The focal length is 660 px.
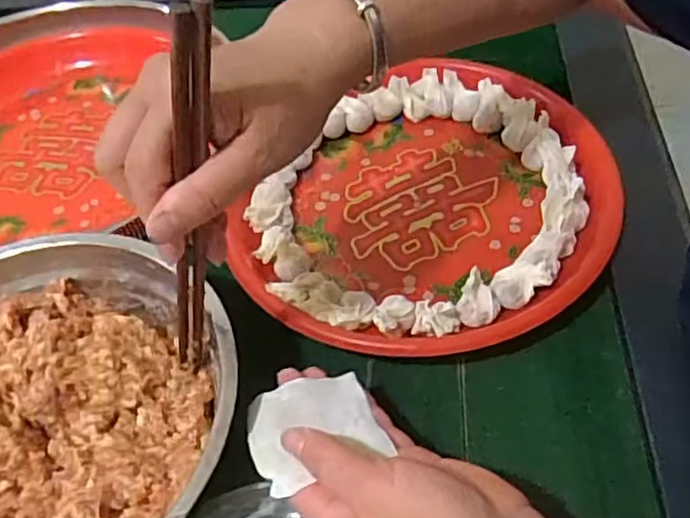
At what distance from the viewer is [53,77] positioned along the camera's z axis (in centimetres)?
65.6

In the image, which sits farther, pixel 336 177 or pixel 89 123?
pixel 89 123

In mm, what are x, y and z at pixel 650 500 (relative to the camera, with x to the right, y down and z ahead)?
(168, 133, 353)

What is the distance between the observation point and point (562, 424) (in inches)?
15.16

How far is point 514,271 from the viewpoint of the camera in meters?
0.43

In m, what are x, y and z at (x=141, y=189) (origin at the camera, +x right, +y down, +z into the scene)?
(-0.088, -0.030, 0.293)

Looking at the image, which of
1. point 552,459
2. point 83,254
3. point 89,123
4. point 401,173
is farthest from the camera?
point 89,123

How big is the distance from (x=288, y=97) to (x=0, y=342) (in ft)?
0.80

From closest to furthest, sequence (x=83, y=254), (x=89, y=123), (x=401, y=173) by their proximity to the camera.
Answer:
(x=83, y=254)
(x=401, y=173)
(x=89, y=123)

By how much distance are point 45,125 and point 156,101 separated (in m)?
0.38

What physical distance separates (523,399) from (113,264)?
27.1 centimetres

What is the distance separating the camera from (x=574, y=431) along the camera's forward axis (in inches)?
15.03

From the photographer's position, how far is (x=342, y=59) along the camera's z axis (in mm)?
314

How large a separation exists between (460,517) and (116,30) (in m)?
0.57

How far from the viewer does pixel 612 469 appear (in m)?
0.37

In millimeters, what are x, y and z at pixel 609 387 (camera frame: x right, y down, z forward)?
(162, 79, 394)

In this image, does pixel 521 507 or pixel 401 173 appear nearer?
pixel 521 507

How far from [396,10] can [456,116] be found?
235 millimetres

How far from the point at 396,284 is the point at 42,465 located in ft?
0.78

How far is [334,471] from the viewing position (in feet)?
0.97

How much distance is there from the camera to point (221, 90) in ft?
0.94

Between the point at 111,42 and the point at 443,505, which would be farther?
the point at 111,42

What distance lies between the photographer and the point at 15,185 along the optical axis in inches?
22.31
